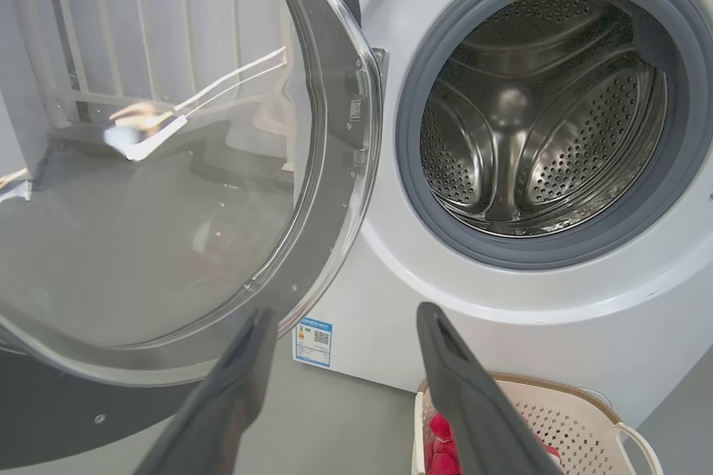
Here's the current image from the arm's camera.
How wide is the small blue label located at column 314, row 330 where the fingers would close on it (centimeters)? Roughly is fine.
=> 7cm wide.
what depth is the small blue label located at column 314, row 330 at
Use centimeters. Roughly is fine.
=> Somewhere near 59cm.
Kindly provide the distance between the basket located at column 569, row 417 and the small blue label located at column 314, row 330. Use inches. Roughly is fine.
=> The distance is about 16in.
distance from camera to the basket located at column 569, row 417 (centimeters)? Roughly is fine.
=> Approximately 51cm.
